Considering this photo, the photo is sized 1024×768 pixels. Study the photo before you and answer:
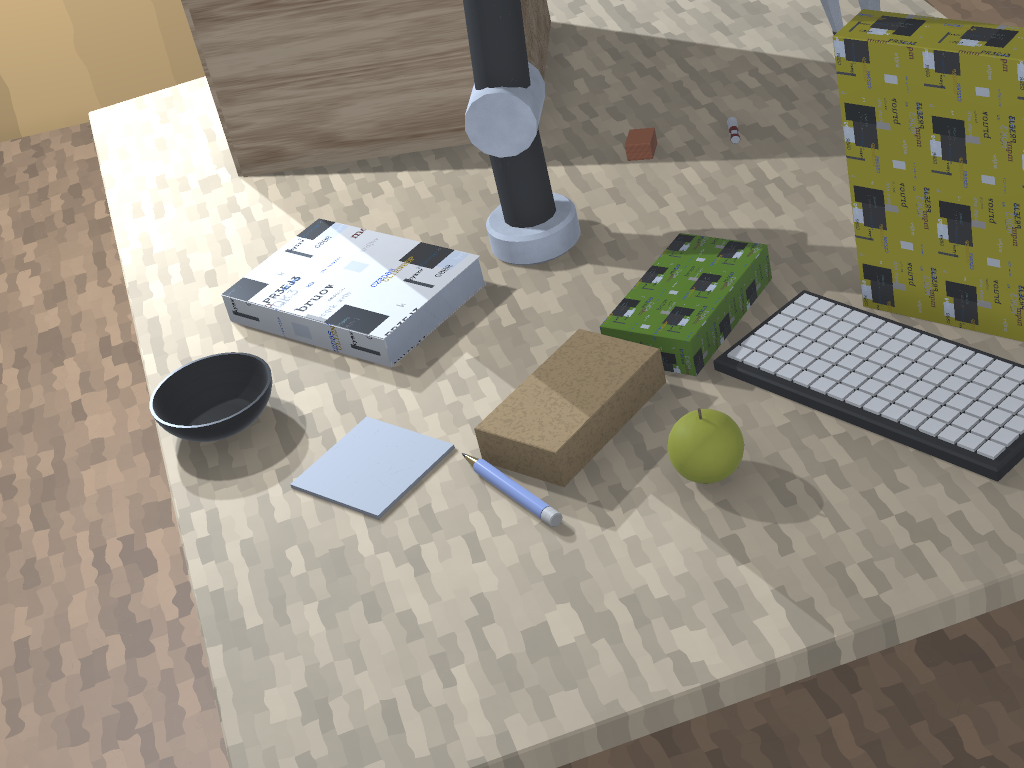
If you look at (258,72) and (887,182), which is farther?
(258,72)

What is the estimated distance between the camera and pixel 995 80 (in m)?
1.506

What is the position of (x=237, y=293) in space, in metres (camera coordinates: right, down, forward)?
(-0.281, -0.093, 1.921)

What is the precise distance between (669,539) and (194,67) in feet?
9.361

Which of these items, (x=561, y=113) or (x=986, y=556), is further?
(x=561, y=113)

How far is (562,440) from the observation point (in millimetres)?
1598

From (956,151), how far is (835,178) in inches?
14.37

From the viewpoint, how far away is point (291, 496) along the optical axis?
5.505 feet

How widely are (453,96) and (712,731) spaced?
843 millimetres

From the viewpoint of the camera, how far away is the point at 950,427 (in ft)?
5.062

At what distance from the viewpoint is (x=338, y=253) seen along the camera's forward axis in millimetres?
1946

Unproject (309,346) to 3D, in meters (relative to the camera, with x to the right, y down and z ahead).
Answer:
(-0.202, -0.037, 1.875)

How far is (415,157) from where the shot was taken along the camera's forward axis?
215.8 cm

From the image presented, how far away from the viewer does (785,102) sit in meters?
2.086

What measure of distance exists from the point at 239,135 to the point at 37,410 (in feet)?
4.046

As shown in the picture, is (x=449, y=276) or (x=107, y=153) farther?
(x=107, y=153)

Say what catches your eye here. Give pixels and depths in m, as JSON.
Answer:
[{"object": "block", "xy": [641, 144], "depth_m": 2.034}, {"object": "marker", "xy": [515, 491], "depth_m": 1.598}]

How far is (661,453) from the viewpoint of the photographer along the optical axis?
1620 mm
